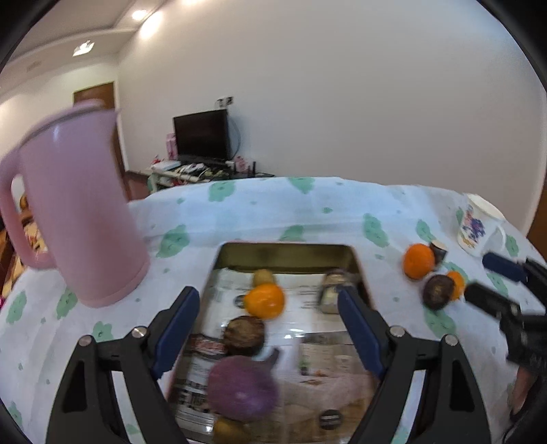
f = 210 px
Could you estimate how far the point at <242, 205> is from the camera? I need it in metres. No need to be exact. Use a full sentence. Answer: From the lens, the point at <242, 205> is about 0.32 m away.
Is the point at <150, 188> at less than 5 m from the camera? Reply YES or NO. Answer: YES.
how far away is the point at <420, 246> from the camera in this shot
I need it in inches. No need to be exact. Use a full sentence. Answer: The camera sees the point at <420, 246> at a depth of 9 in.
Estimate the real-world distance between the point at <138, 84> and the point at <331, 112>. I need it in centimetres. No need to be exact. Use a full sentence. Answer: The direct distance between the point at <138, 84> and the point at <331, 112> works out to 290 cm.
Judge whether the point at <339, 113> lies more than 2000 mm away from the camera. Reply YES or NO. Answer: NO.
